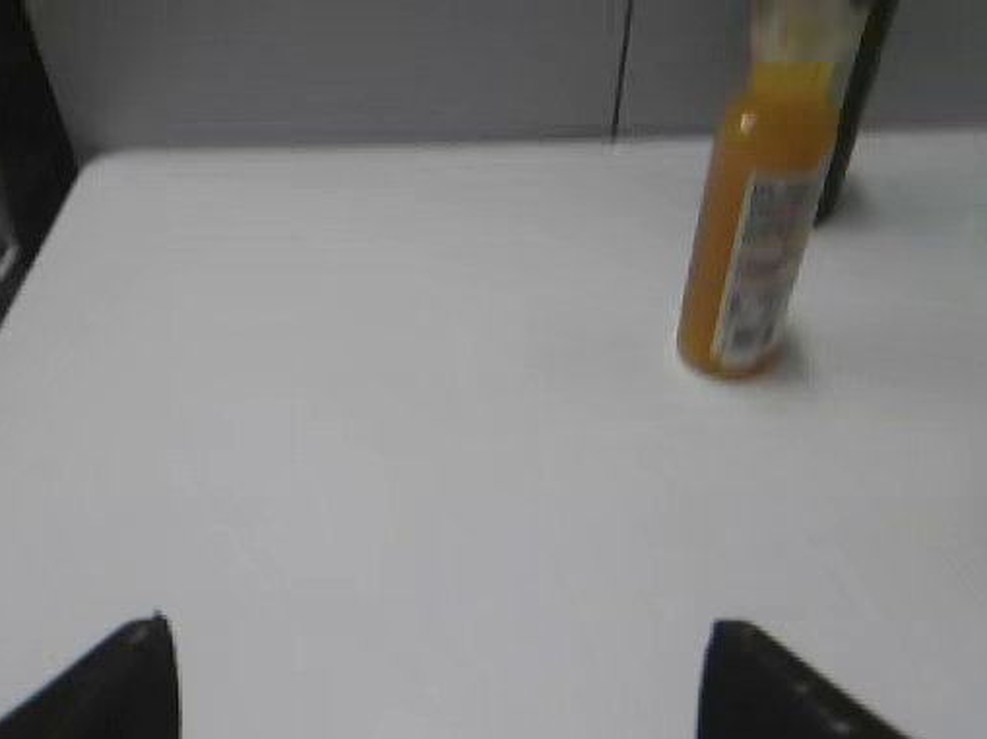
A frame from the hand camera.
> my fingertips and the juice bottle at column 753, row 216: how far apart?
About 39.6 cm.
